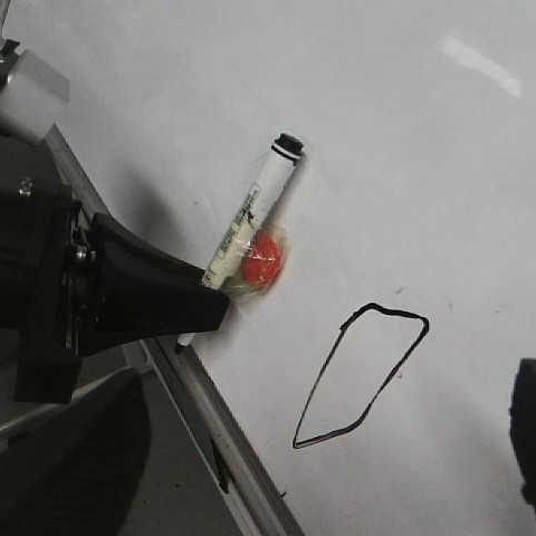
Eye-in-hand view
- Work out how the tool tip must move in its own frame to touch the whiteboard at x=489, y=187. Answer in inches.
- 2.5 inches to the right, 0.8 inches up, 4.4 inches forward.
